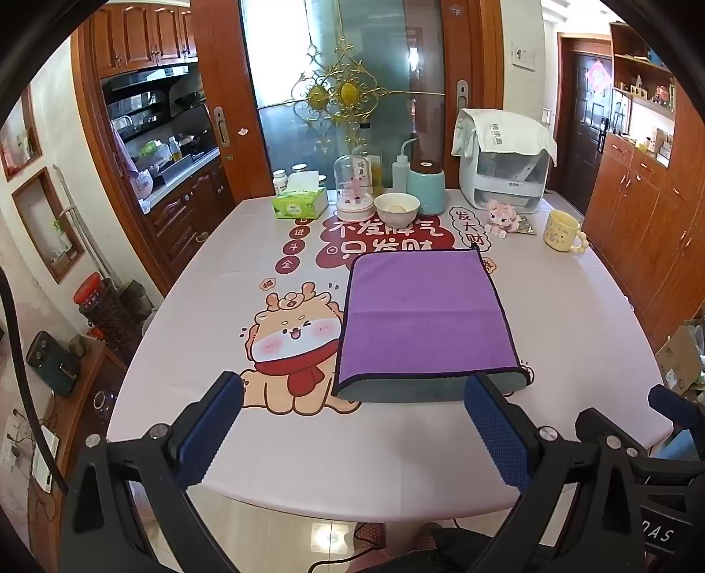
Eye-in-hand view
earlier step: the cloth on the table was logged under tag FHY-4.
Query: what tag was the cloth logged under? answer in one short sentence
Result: the cloth was logged under tag FHY-4.
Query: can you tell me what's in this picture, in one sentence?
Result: it's a wide view of a home dining table with a cloth laid out on it and some household items along the far side, with two dark gripper arms reaching in from the bottom.
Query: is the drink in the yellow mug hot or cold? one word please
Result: unknown
Query: What is the distance between the camera and the pink table near (165, 389)? In inches, please.
Result: 15.2
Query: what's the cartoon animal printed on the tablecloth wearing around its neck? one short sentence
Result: it's wearing a red scarf.
